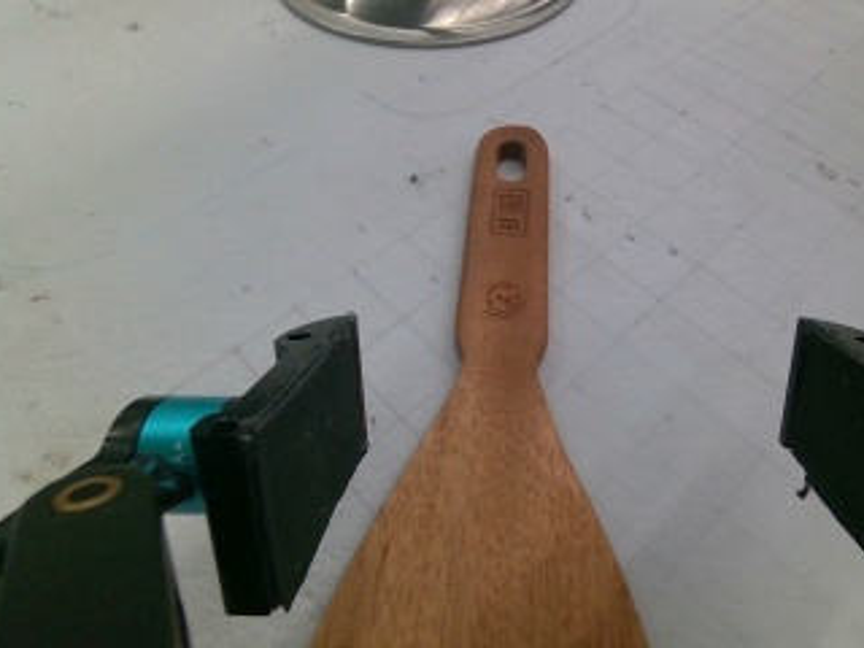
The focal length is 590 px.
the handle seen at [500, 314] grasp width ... 24 mm.
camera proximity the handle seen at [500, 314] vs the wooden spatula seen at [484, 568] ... The wooden spatula.
